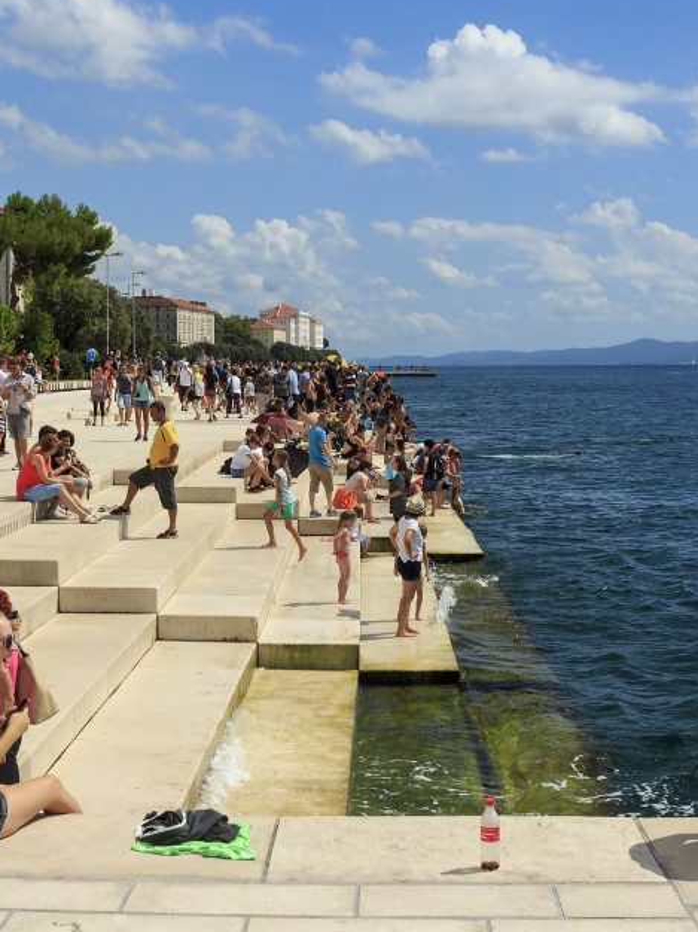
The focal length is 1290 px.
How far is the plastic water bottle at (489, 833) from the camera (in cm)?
543.4
